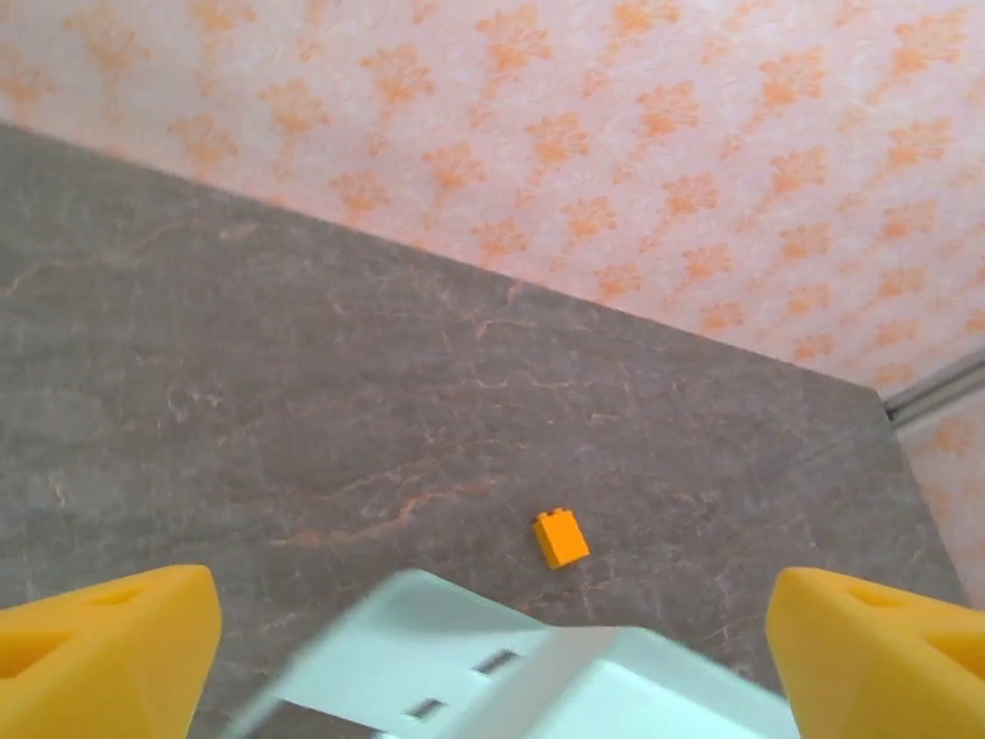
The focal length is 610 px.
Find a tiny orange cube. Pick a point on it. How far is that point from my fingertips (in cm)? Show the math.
Where the fingertips would meet: pixel (492, 595), depth ~ 9.4 cm
Tiny orange cube: pixel (556, 530), depth ~ 48.5 cm
Forward = object depth - fingertip depth = 48.5 - 9.4 = 39.1 cm
Right of the fingertips ~ 5.6 cm
Down from the fingertips ~ 9.3 cm
Straight-line distance = sqrt(forward**2 + right**2 + down**2) = sqrt(39.1**2 + 5.6**2 + 9.3**2) = 40.6 cm
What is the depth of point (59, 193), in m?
0.485
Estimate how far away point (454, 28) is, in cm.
45.1
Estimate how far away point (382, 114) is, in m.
0.508
